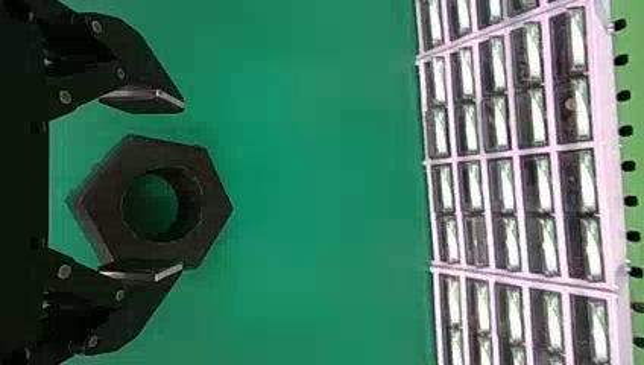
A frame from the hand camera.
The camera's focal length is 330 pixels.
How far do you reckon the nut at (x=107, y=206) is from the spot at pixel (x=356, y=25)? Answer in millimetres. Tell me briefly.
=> ~377 millimeters
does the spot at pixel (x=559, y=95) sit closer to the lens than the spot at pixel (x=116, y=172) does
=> nope
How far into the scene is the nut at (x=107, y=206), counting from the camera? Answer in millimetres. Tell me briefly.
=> 188 millimeters, roughly.
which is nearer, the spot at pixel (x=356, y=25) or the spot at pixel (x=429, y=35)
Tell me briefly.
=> The spot at pixel (x=356, y=25) is closer to the camera.
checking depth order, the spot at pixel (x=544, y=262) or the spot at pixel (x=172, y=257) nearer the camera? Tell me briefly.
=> The spot at pixel (x=172, y=257) is nearer.
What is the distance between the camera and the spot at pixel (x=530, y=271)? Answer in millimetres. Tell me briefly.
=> The spot at pixel (x=530, y=271) sits about 418 millimeters away.
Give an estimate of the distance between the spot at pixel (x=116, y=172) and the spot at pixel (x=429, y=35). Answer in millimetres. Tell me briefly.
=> Roughly 480 millimeters.
